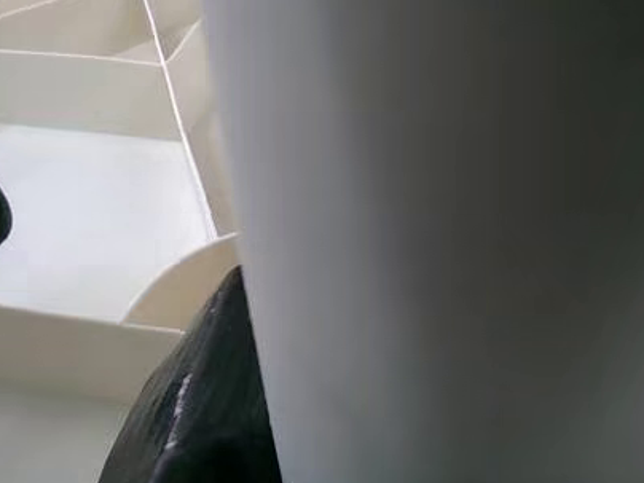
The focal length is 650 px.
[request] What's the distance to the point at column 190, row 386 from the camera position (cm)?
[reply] 6.4 cm
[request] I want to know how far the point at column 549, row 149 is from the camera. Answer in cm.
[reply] 4.5 cm
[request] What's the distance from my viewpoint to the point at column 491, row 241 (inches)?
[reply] 2.0 in
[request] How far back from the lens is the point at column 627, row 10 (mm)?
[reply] 39 mm
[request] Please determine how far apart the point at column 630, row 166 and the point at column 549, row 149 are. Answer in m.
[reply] 0.006 m
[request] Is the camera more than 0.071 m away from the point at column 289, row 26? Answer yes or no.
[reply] No
